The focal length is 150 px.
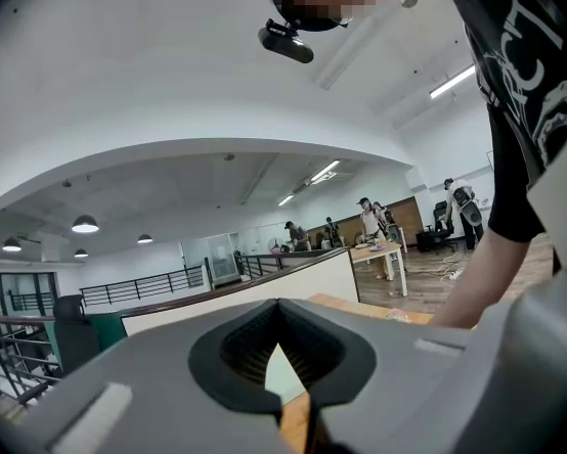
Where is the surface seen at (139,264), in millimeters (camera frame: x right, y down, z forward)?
(-5197, 1362, 4297)

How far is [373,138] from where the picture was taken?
2328 millimetres

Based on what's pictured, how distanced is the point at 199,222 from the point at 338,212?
16.117 ft

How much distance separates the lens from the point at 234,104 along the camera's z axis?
3.966 ft

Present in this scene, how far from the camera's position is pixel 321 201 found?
563.1 cm

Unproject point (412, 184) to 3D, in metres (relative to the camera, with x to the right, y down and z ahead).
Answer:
(3.537, -1.159, 3.432)

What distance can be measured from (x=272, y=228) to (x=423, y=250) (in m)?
5.009

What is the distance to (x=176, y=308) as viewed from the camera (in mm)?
746

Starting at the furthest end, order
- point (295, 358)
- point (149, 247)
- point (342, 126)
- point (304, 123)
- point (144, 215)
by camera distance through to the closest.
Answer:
point (149, 247)
point (144, 215)
point (342, 126)
point (304, 123)
point (295, 358)

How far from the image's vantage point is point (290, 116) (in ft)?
4.930

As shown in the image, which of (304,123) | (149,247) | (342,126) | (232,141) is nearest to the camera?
(232,141)

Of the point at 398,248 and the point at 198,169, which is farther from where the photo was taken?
the point at 198,169

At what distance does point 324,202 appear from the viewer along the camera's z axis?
220.55 inches

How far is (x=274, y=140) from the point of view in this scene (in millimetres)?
1334

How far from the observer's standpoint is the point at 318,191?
18.488ft

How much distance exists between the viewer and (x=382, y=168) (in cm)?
418.7

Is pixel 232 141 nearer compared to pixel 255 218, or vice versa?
pixel 232 141

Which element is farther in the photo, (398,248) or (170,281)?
(170,281)

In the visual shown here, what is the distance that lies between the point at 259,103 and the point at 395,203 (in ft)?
15.942

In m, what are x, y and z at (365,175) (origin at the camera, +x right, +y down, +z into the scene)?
(2.750, -1.726, 4.670)

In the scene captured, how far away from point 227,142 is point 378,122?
3318mm

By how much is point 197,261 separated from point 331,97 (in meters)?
6.295

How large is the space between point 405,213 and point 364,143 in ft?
10.854
